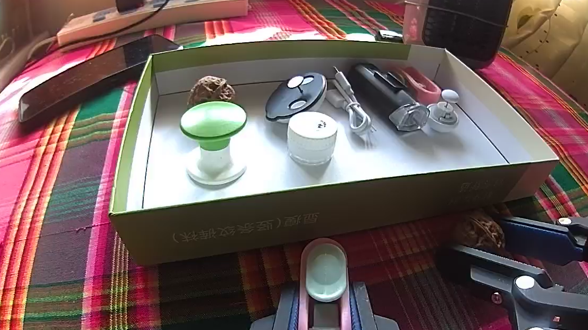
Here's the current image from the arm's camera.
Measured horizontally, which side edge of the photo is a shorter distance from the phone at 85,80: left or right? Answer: Left.
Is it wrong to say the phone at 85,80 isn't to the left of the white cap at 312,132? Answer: Yes.
